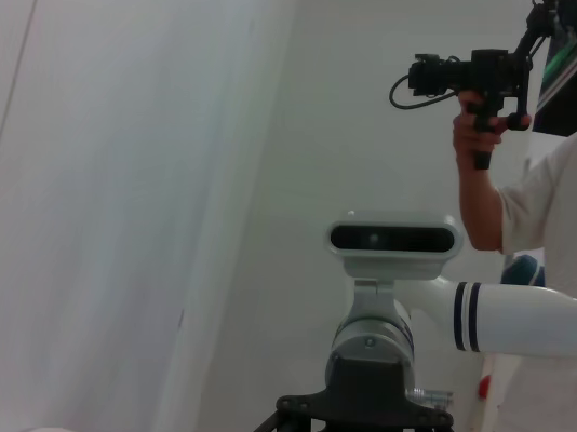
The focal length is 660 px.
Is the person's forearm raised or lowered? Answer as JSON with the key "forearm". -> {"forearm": "raised"}
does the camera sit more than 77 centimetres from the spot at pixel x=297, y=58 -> yes
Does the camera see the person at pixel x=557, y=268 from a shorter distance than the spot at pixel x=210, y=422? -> yes
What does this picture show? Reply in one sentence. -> A white and grey robot arm with a wide camera-like unit on it is in front of a pale wall, while a person in a light top holds up a black handheld device on the right.
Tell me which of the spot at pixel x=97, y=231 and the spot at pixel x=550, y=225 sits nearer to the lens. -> spot at pixel x=97, y=231
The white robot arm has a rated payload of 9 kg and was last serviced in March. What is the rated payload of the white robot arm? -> 9 kg
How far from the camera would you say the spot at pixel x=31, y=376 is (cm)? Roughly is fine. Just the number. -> 81
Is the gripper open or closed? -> It's not possible to tell from this picture whether the gripper is open or closed.
